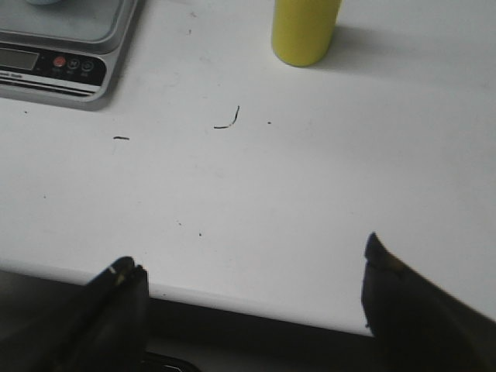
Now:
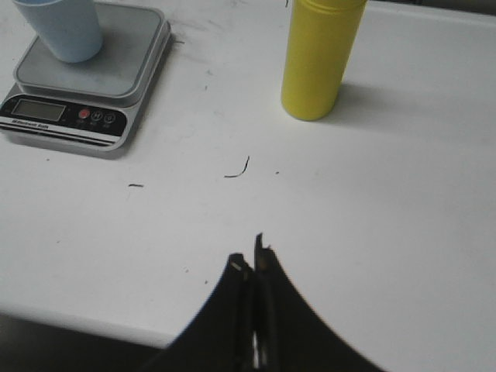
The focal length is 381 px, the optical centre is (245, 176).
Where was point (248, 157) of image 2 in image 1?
[238, 107]
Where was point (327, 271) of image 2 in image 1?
[320, 222]
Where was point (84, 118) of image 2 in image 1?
[59, 67]
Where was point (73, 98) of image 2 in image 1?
[46, 45]
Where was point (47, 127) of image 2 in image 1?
[21, 77]
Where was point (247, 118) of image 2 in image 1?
[236, 65]
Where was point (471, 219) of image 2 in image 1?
[465, 167]
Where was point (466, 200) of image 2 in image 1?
[461, 147]
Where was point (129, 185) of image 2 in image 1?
[114, 138]
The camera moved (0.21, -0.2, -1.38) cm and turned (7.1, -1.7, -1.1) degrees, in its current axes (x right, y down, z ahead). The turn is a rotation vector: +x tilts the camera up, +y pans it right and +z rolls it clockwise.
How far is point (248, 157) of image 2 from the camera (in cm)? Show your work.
Same point in image 1: (238, 107)
Lens distortion: small
Corrected for the turn = (238, 107) rotated by (-7.1, 1.7, 1.1) degrees = (250, 155)
Shift in x = 250 - 248 = 2 px, too small to triangulate
Depth ≈ 41.4 cm
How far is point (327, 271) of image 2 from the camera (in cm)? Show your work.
Same point in image 1: (320, 222)
Lens distortion: small
Corrected for the turn = (320, 222) rotated by (-7.1, 1.7, 1.1) degrees = (332, 273)
Shift in x = 332 - 327 = 5 px, too small to triangulate
Depth ≈ 35.2 cm
